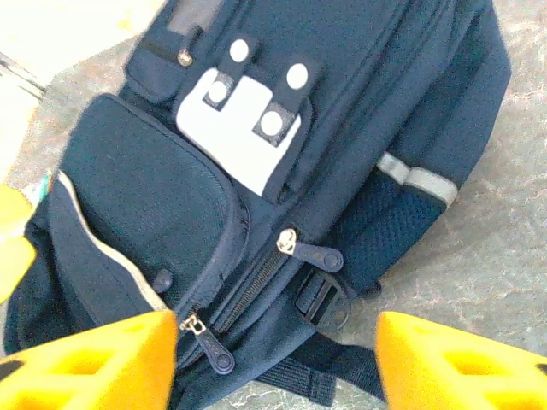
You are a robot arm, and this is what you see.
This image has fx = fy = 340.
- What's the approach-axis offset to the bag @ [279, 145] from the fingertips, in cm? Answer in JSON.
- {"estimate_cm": 13.7}
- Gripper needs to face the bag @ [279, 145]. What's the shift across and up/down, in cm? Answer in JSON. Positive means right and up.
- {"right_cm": 0.1, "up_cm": 1.2}
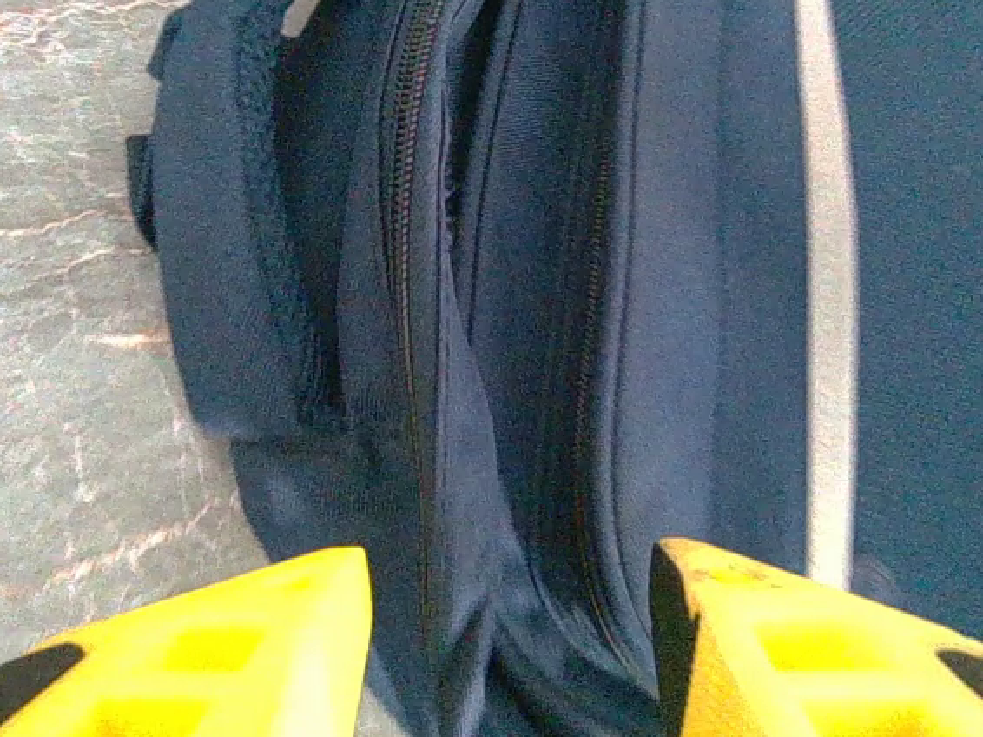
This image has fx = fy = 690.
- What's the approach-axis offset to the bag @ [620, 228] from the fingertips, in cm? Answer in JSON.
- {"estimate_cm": 7.0}
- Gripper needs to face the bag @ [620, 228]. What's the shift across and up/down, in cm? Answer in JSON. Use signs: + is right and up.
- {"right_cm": 2.3, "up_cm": 2.7}
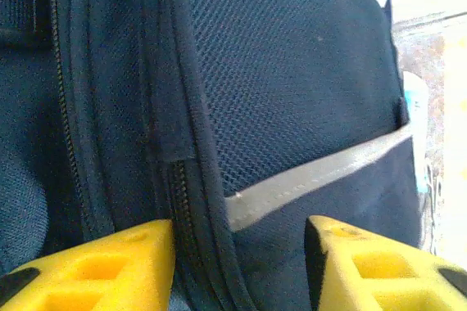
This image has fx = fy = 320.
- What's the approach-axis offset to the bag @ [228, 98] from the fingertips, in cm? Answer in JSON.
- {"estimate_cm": 1.7}
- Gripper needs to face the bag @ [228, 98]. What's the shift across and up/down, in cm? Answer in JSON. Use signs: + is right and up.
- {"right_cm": -0.4, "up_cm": 3.6}
